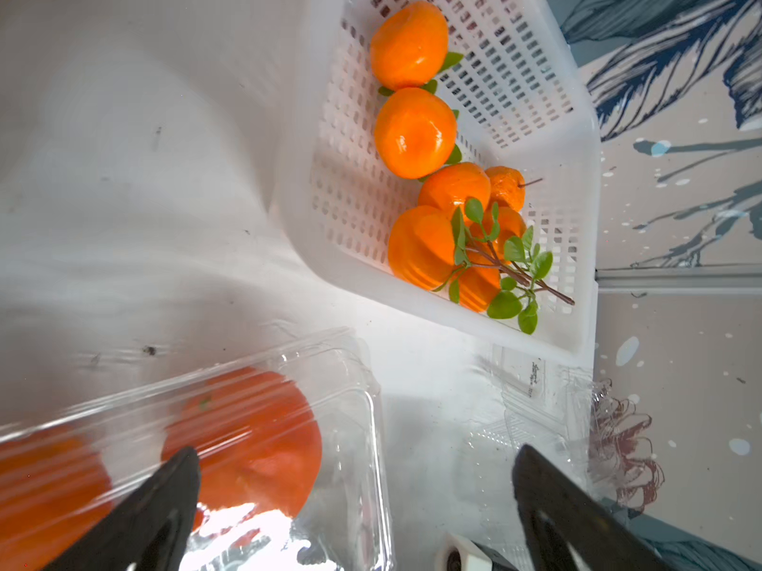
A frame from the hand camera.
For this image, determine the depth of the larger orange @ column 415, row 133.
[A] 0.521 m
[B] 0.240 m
B
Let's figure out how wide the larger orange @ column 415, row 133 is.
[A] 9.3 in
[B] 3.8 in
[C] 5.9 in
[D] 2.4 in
D
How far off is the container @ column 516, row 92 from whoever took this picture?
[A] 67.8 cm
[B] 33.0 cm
B
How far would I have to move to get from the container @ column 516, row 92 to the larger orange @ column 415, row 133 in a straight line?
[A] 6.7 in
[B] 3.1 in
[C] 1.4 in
A
